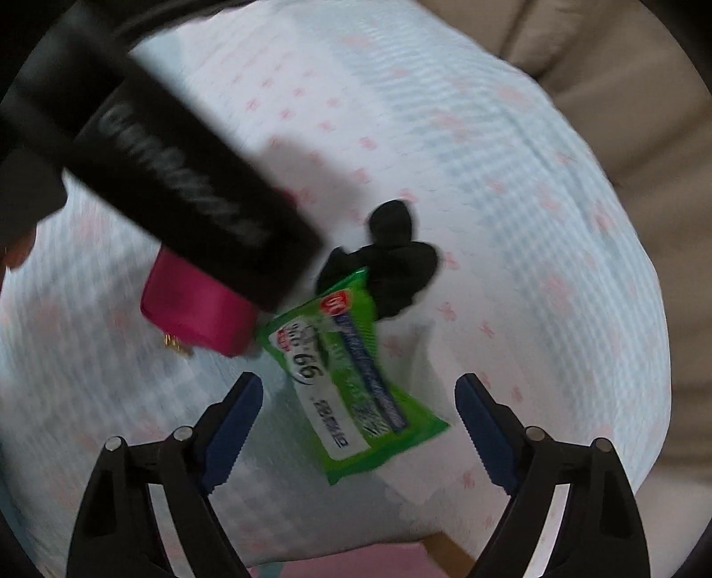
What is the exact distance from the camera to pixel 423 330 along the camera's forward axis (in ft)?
0.602

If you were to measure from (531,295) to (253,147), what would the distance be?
0.272 m

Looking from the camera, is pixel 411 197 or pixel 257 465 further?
pixel 411 197

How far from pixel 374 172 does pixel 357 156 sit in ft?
0.069

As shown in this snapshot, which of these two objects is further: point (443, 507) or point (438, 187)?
point (438, 187)

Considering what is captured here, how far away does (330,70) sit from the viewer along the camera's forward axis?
225 millimetres

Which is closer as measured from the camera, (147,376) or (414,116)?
(147,376)

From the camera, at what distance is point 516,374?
0.192m

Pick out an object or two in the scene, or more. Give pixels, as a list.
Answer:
- pack (351, 378)

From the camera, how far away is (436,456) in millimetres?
166

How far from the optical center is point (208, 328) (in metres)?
0.116

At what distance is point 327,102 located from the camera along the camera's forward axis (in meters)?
0.211

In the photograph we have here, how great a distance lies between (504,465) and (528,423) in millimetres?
165

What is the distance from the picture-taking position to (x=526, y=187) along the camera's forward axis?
0.244 meters

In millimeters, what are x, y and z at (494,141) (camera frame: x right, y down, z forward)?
(161, -188, 250)

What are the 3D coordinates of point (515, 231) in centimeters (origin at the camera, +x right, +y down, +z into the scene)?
(15.2, -6.7, 22.4)

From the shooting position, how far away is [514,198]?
234 millimetres

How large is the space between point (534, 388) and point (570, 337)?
0.251 feet
